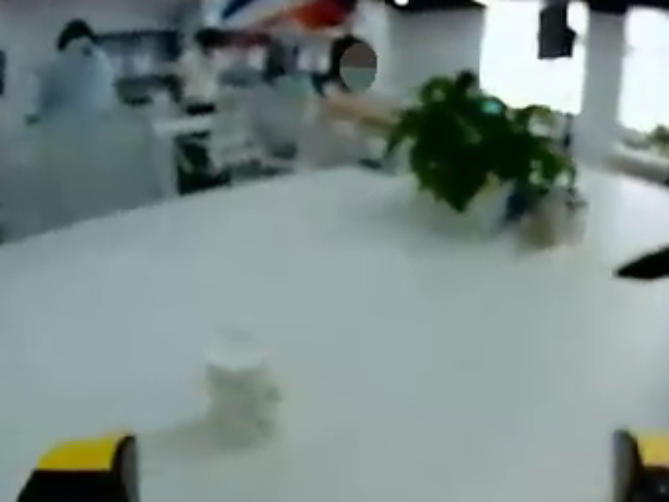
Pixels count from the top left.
Prompt: Check: the surface at (452, 263) nearer than 0.42 m to camera? Answer yes or no.
Response: No.

Prompt: Report the depth value at the surface at (91, 305). Measure in m. Roughly is fine.
Response: 0.5

Prompt: Who's closer to the camera, the surface at (233, 30) or the surface at (20, 257)?
Response: surface at (20, 257)

Prompt: Tell me how far into the scene the surface at (614, 72) sits, measured from the camera. Measure in m. Roughly is fine.
Response: 3.8

Prompt: How long would a straight line from the surface at (91, 305) to the surface at (233, 30) be (m)? Roughly is fine.
Response: 5.0

